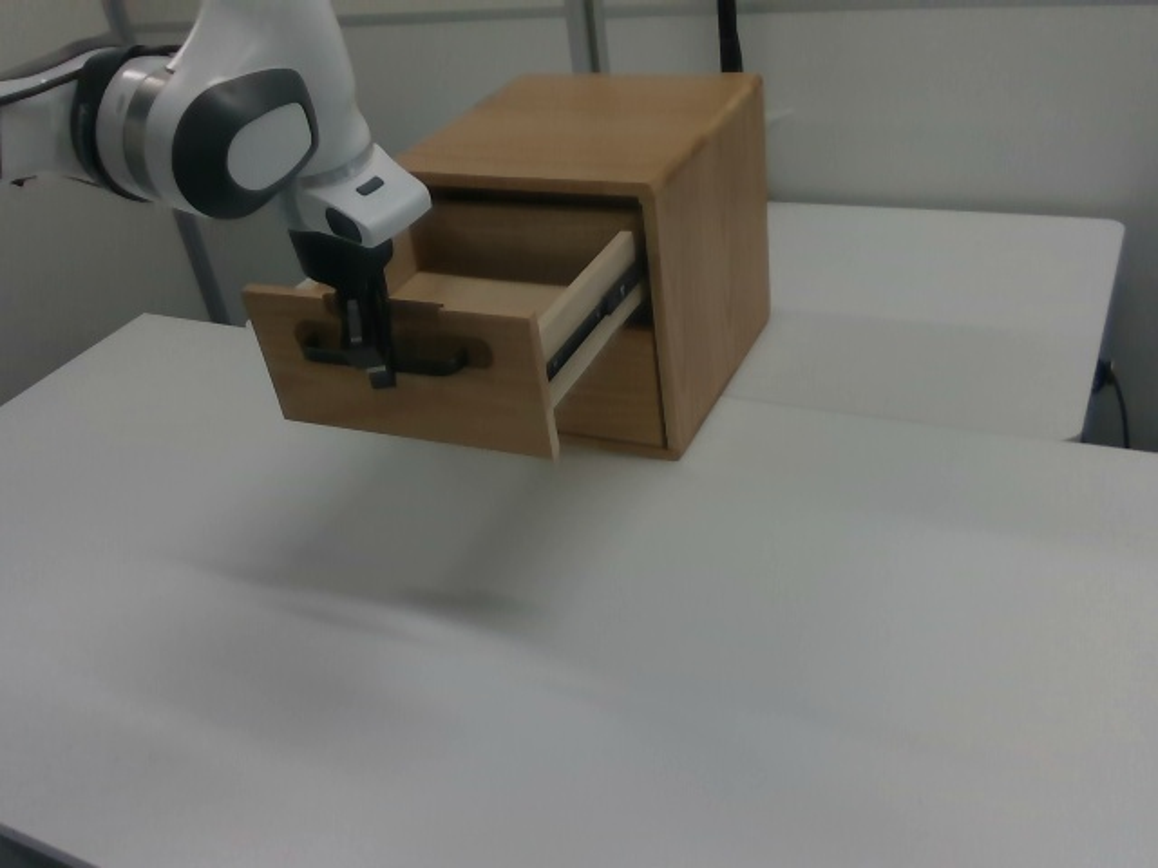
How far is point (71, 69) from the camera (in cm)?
72.0
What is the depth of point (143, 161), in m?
0.69
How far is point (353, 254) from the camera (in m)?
0.84
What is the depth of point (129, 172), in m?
0.71
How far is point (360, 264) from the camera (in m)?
0.85
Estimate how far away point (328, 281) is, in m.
0.86
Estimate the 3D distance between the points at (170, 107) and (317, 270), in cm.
19.5
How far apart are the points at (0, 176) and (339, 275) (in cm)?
24.3
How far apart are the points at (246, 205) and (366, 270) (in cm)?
14.7
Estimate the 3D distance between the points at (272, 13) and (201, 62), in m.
0.06
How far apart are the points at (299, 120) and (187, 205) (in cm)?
9.2
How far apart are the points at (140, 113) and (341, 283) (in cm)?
20.8
